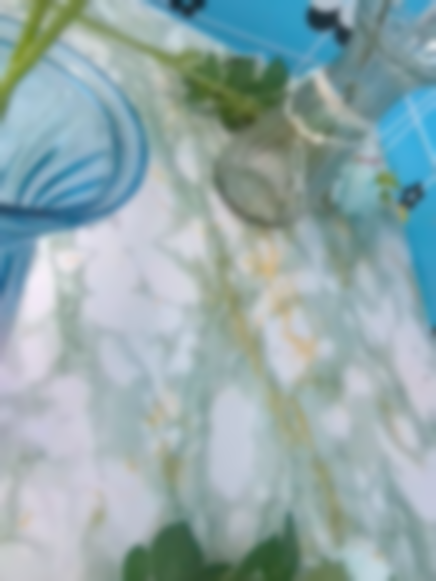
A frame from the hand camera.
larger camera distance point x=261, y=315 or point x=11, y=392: Point x=261, y=315
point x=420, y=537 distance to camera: 0.50 metres
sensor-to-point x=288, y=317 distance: 0.54 metres
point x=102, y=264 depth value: 0.46 metres
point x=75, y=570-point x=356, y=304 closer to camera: Point x=75, y=570
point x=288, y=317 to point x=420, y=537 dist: 0.20 metres
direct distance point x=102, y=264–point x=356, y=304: 0.26 metres
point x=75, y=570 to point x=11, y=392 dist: 0.11 metres
